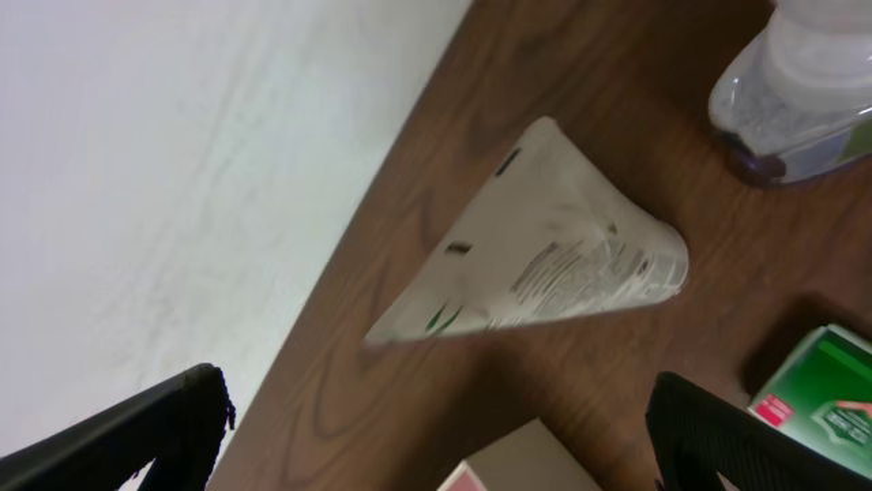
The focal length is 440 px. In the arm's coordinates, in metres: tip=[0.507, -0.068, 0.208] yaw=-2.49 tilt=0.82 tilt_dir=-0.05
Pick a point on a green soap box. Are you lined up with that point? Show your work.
Green soap box: at (812, 401)
Where the gripper would land, going straight down: (667, 321)
Error right in the picture ≈ 0.065 m
Error up in the picture ≈ -0.029 m
Picture right, in the arm's axes = (cos(yaw), sin(yaw)) = (cos(-2.49), sin(-2.49)) = (-0.795, -0.606)
Picture up, in the arm's axes = (-sin(yaw), cos(yaw)) = (0.606, -0.795)
Move = error right · picture right + error up · picture up = 0.065 · (-0.795, -0.606) + (-0.029) · (0.606, -0.795) = (-0.069, -0.016) m
New position = tip + move = (0.507, -0.068) + (-0.069, -0.016) = (0.438, -0.084) m
Distance to move = √((-0.069)² + (-0.016)²) = 0.071 m
Lined up (within 0.02 m)? 0.071 ≥ 0.02, so no
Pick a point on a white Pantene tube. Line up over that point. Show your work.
White Pantene tube: at (552, 253)
Where the gripper would land, going straight down: (667, 321)
Error right in the picture ≈ 0.006 m, after correcting for the viewing angle (in raw pixels, the point is left of the landing spot)
Error up in the picture ≈ 0.034 m
Picture right, in the arm's axes = (cos(yaw), sin(yaw)) = (cos(-2.49), sin(-2.49)) = (-0.795, -0.606)
Picture up, in the arm's axes = (-sin(yaw), cos(yaw)) = (0.606, -0.795)
Move = error right · picture right + error up · picture up = 0.006 · (-0.795, -0.606) + 0.034 · (0.606, -0.795) = (0.016, -0.031) m
New position = tip + move = (0.507, -0.068) + (0.016, -0.031) = (0.523, -0.099) m
Distance to move = √(0.016² + (-0.031)²) = 0.035 m
Lined up to begin with (within 0.02 m)? 0.035 ≥ 0.02, so no
